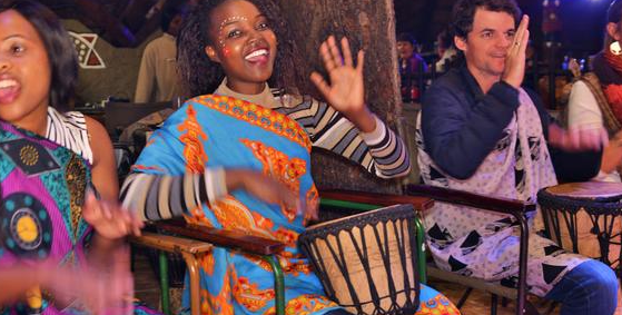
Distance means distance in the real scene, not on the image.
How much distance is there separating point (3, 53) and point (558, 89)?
19.9 feet

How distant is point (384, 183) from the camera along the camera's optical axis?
10.4ft

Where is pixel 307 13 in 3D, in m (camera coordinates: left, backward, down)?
(0.01, -3.20, -0.60)

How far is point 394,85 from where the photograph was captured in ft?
10.4

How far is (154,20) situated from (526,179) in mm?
11556

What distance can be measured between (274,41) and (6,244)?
3.80ft

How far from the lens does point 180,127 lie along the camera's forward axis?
99.2 inches

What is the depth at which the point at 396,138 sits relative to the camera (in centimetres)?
284

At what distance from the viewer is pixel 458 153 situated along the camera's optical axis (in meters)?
2.96

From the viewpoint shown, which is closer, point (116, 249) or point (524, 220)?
point (116, 249)

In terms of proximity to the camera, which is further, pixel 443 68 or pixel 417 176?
pixel 443 68

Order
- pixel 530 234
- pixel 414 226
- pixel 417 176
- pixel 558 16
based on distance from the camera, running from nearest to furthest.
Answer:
pixel 414 226, pixel 530 234, pixel 417 176, pixel 558 16

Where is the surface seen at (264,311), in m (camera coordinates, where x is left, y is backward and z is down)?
(0.15, -2.41, 0.48)

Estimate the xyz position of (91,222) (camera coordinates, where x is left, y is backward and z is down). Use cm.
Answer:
(63, -220, 19)

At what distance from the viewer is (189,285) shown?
8.04 ft

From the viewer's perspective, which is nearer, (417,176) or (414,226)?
(414,226)

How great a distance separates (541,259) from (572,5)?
13.3m

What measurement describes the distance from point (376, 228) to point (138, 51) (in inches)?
528

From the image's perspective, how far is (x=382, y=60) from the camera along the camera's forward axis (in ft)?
10.3

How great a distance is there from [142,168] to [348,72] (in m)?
0.78

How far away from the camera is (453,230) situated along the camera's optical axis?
321 cm

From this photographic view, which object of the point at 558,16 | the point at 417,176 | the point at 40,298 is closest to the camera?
the point at 40,298

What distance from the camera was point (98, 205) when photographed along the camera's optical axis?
7.26ft
